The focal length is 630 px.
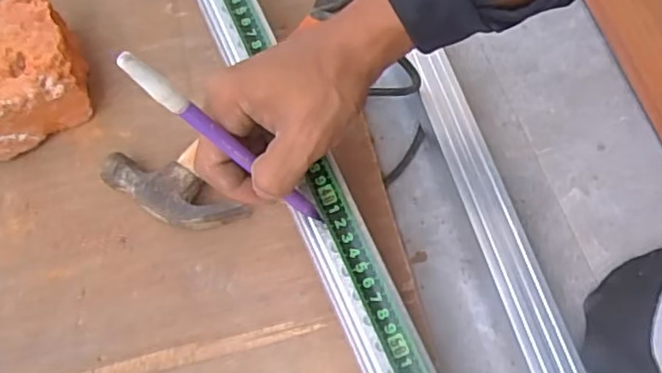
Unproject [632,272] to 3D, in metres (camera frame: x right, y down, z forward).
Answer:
(0.206, 0.059, 0.432)

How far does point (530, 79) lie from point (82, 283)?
377 mm

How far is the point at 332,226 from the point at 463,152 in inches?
4.94

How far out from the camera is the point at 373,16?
1.107ft

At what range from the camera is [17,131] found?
1.481 ft

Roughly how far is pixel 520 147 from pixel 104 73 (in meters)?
0.335

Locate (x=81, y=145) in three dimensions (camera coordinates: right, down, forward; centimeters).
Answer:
(-18.8, -3.1, 47.6)

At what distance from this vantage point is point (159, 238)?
44.5 cm

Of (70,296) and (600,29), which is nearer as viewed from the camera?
(70,296)

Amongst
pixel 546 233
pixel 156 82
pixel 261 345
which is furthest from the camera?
pixel 546 233

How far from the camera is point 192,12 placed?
1.749 feet

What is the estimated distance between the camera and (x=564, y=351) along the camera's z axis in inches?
15.23

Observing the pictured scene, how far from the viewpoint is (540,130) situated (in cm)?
50.2

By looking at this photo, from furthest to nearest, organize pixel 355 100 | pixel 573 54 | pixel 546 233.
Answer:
1. pixel 573 54
2. pixel 546 233
3. pixel 355 100

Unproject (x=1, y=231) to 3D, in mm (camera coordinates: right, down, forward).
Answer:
(-233, 32, 447)

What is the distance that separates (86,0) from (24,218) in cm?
20.9

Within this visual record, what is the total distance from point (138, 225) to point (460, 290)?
0.233m

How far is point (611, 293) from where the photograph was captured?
1.387 feet

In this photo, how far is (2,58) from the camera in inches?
17.59

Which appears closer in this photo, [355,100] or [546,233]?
[355,100]

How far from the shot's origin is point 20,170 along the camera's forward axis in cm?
46.8

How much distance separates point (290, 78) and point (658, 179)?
1.037 feet

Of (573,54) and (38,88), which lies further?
(573,54)
